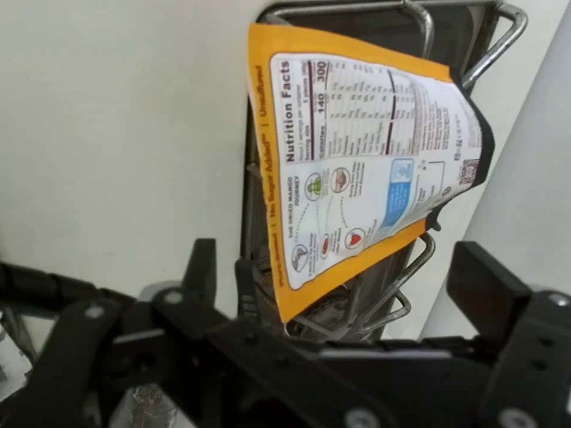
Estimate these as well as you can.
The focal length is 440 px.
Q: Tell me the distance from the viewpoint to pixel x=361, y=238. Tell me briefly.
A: 10.4 inches, roughly.
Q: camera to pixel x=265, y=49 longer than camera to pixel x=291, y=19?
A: No
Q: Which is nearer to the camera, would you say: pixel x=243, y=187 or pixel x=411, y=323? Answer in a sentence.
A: Pixel x=243, y=187 is nearer the lens.
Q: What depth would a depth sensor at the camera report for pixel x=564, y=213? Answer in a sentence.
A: Its depth is about 18.3 inches.
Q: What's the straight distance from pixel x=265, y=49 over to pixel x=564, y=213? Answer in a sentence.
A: I'd say 15.7 inches.
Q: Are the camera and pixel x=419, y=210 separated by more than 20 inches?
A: No
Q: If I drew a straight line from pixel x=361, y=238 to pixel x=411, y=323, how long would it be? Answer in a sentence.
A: I'd say 15.5 inches.
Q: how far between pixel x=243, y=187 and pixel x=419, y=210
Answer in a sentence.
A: The distance is about 4.9 inches.
